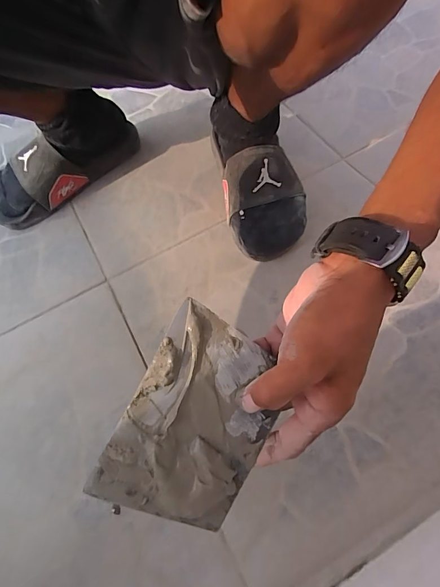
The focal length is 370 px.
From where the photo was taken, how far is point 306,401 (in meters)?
0.23

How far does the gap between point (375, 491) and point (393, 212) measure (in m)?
0.26

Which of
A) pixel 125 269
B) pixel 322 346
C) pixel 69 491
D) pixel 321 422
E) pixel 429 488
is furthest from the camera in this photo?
pixel 125 269

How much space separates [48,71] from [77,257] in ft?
0.79

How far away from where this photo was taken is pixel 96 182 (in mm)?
592

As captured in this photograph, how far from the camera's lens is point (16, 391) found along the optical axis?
45.2 cm

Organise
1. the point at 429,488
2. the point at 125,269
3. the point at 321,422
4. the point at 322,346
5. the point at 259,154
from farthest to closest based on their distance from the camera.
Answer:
the point at 125,269 → the point at 259,154 → the point at 429,488 → the point at 321,422 → the point at 322,346

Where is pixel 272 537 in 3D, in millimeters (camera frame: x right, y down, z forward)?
(48, 224, 338)

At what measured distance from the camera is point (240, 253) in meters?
0.50

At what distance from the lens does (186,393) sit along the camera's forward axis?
0.792 feet

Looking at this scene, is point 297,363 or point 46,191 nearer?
point 297,363

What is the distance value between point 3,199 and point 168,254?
0.27 m

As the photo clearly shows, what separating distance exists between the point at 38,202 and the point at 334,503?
0.55 m

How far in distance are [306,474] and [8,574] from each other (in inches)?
11.88

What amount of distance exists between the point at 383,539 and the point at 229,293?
0.962ft

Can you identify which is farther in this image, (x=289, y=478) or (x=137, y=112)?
(x=137, y=112)

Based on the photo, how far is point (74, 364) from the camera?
458 mm

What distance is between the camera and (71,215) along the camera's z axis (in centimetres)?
57.0

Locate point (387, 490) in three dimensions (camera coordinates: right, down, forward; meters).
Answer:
(0.154, 0.181, 0.340)

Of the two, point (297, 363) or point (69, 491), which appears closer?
point (297, 363)

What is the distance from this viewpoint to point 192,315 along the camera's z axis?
23.8 centimetres

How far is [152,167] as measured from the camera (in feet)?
1.97

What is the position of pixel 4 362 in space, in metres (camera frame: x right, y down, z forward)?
(-0.277, 0.089, 0.474)
